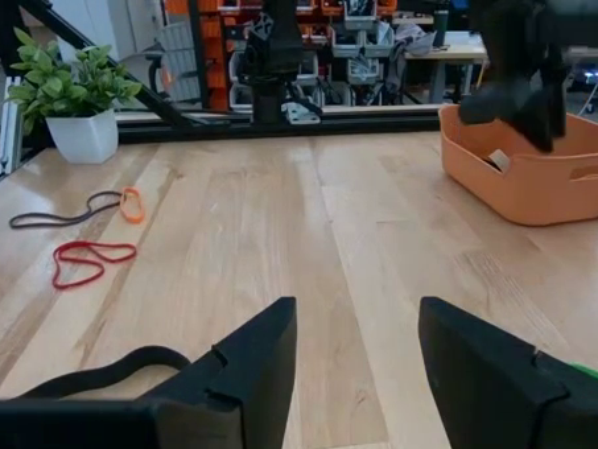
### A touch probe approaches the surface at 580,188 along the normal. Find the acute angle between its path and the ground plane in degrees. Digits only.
6

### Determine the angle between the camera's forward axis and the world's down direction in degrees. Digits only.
61

